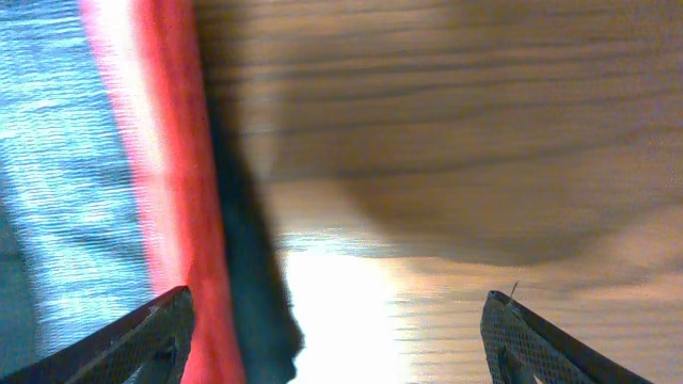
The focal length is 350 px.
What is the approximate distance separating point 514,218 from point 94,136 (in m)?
0.157

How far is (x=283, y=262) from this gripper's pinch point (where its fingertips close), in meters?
0.042

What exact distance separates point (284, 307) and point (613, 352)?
0.409 ft

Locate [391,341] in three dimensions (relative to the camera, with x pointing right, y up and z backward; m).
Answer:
(0.020, -0.058, -0.132)

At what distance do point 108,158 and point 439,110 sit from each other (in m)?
0.122

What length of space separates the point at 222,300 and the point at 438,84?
112 mm

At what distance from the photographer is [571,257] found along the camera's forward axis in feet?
0.411

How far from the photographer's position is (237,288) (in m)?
0.133

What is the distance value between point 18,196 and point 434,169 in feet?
0.522

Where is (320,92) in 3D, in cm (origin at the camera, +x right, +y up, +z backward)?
(-0.6, 3.5, -12.3)

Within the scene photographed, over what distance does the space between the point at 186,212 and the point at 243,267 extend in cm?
3.0

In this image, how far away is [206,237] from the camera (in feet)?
0.413

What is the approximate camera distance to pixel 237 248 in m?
0.131

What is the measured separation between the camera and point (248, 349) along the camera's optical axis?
0.446 feet

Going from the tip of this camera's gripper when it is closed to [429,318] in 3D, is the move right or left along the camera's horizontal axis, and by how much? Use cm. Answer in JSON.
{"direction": "right", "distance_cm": 3.5}

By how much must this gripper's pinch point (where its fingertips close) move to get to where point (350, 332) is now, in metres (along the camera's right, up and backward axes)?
(0.005, -0.020, -0.038)

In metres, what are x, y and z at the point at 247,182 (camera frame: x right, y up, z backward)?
(-0.034, 0.003, -0.128)

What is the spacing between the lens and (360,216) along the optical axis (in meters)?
0.128

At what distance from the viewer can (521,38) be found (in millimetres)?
118

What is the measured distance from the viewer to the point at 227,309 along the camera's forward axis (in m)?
0.132

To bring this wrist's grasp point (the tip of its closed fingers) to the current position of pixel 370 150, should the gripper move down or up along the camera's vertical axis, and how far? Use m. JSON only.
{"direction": "up", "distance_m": 0.049}

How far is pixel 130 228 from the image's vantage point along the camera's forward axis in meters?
0.131
